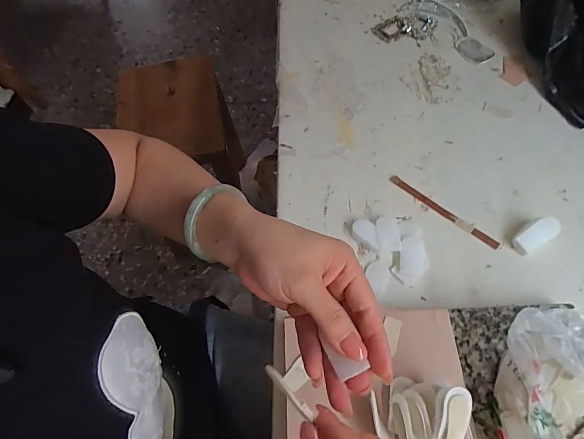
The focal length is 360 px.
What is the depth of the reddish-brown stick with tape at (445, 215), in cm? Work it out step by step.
Edges: (390, 177), (498, 247)
Real size ≈ 15.0 cm
Size in the image = √((498 - 390)² + (247 - 177)²) = 129 px
Depth = focal length · real size / size in the image = 360 · 15.0 / 129 = 41.9 cm
